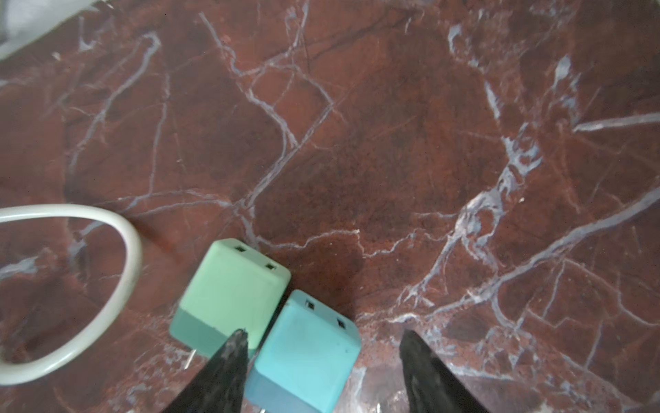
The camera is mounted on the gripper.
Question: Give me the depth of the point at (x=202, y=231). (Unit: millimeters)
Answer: 135 millimeters

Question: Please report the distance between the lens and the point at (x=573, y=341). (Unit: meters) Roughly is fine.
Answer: 0.13 meters

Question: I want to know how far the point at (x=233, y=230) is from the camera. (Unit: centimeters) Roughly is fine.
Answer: 13 centimeters

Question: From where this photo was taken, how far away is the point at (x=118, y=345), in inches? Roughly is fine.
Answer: 5 inches

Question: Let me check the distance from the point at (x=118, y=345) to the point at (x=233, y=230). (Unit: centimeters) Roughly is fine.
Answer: 9 centimeters

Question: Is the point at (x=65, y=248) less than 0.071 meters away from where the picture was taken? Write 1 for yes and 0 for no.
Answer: 0

